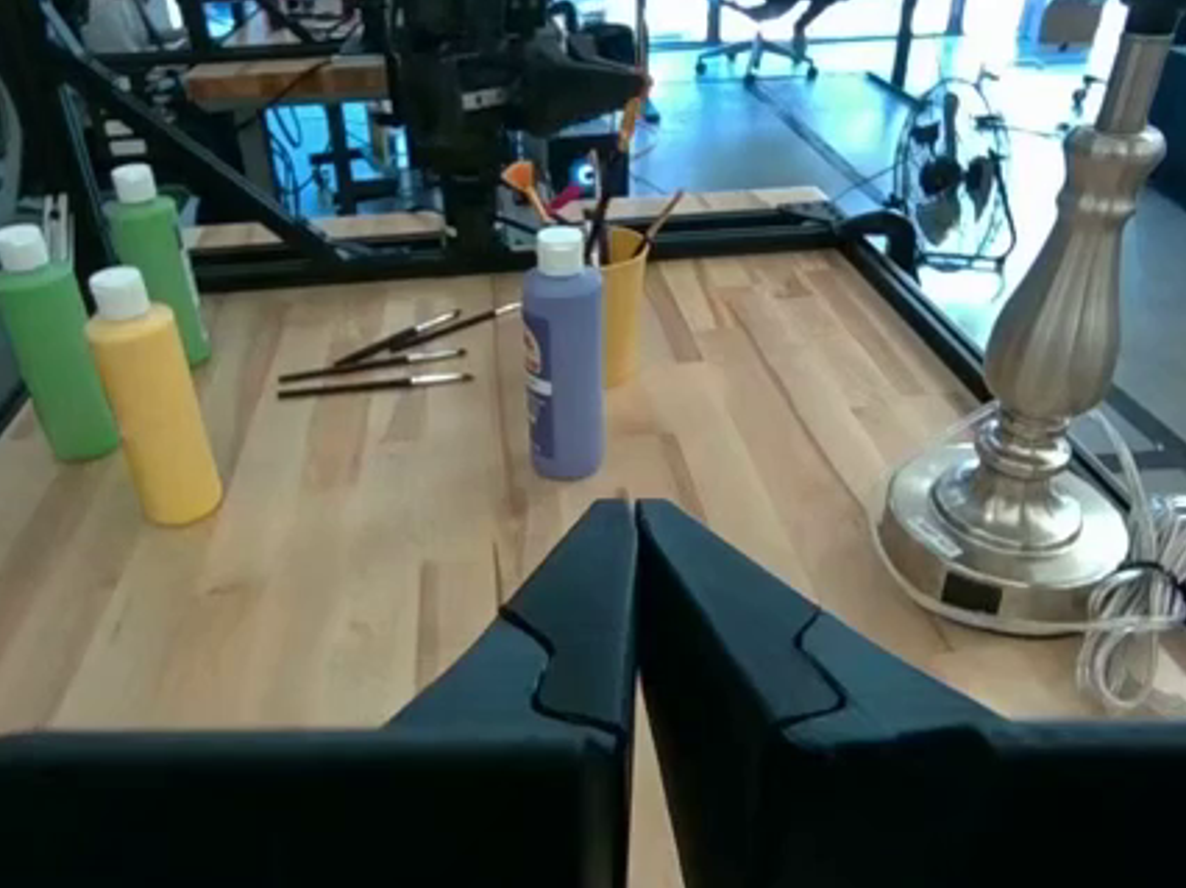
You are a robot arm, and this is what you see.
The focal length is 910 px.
the yellow cup depth estimate ... 64.2 centimetres.
the blue-purple bottle grasp width ... 4.5 centimetres.
the blue-purple bottle camera distance ... 53.2 centimetres.
